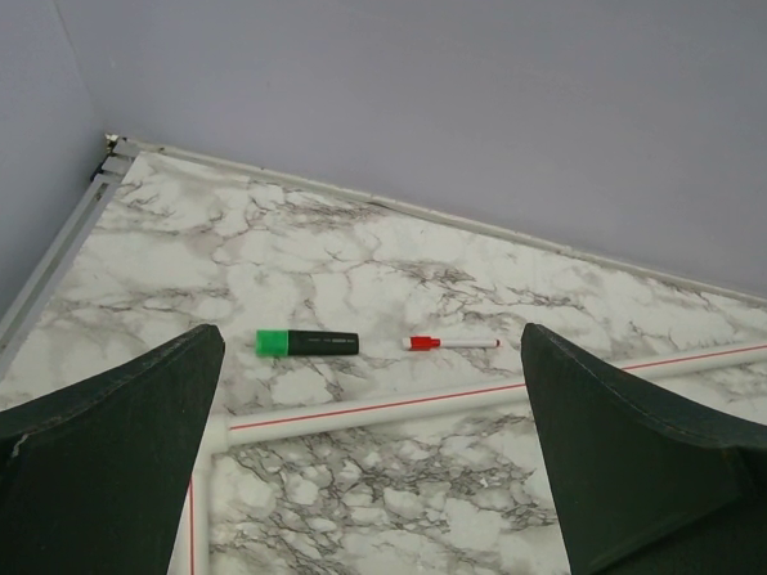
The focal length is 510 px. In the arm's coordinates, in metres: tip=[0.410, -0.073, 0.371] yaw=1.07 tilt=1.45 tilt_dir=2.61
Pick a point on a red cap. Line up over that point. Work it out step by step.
Red cap: at (422, 342)
Where the gripper would land: (303, 506)
Offset right in the picture ≈ 0.111 m
Offset up in the picture ≈ 0.164 m
Picture right, in the arm's axes = (cos(yaw), sin(yaw)) = (cos(1.07), sin(1.07)) = (0.480, 0.877)
Picture up, in the arm's axes = (-sin(yaw), cos(yaw)) = (-0.877, 0.480)
Move = offset right · picture right + offset up · picture up = 0.111 · (0.480, 0.877) + 0.164 · (-0.877, 0.480) = (-0.091, 0.176) m
New position = tip + move = (0.410, -0.073) + (-0.091, 0.176) = (0.319, 0.103) m
Length of the move = √((-0.091)² + 0.176²) = 0.198 m
Lined up before moving (within 0.02 m)? 0.198 ≥ 0.02, so no
